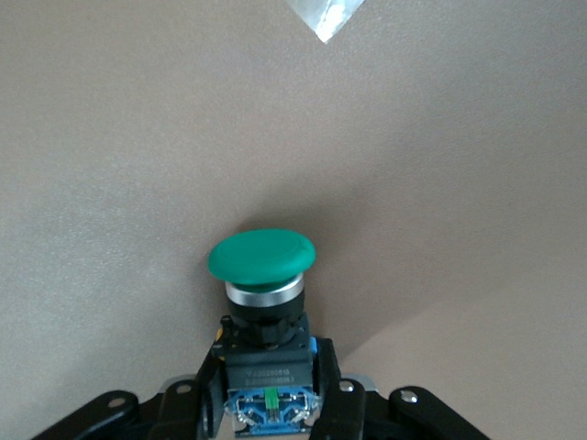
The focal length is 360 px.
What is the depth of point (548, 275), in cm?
15.8
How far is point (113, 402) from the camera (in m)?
0.106
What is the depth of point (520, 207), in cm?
14.9
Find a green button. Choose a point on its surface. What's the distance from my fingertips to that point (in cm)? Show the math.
Where the fingertips would meet: at (274, 358), depth ≈ 16.4 cm
Green button: at (258, 257), depth ≈ 12.0 cm
Forward = object depth − fingertip depth = 12.0 − 16.4 = -4.4 cm
Right of the fingertips ≈ -0.3 cm
Down from the fingertips ≈ -5.1 cm
Total distance = √(forward² + right² + down²) = √((-4.4)² + (-0.3)² + (-5.1)²) = 6.7 cm
